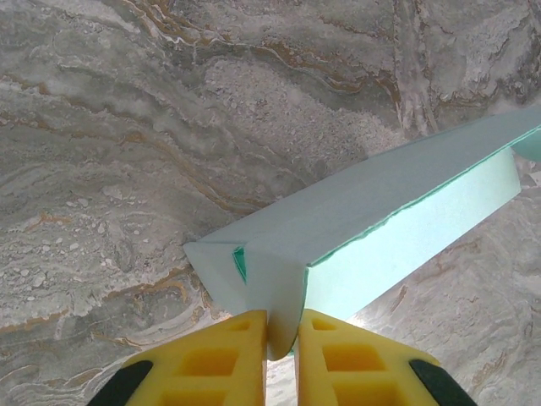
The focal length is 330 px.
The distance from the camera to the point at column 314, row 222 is 12.0 cm.
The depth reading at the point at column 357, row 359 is 7.1 cm.
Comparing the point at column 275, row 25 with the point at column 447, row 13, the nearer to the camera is the point at column 275, row 25.
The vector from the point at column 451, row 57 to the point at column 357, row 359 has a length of 33.5 cm.
